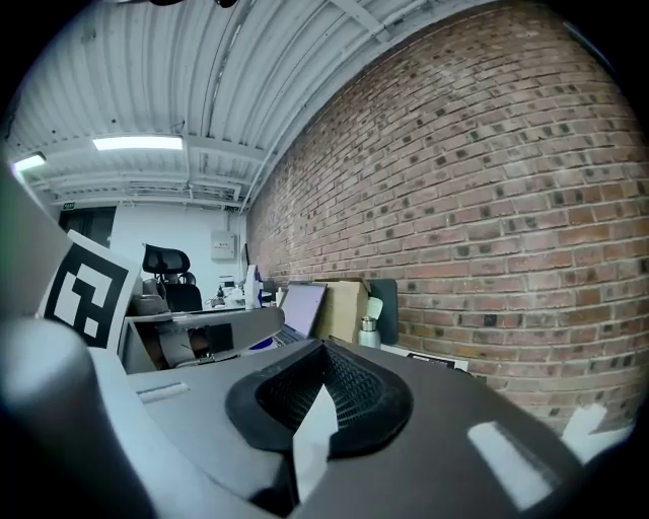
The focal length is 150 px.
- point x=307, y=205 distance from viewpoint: 112.3 centimeters
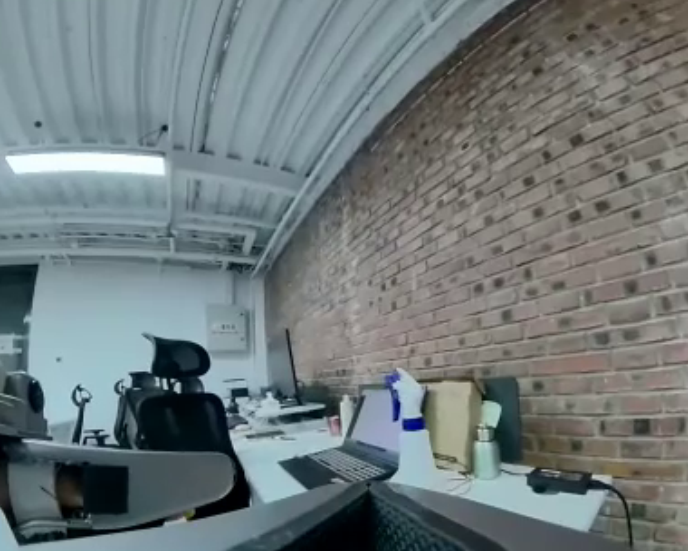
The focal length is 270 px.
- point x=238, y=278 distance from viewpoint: 352.4 centimeters
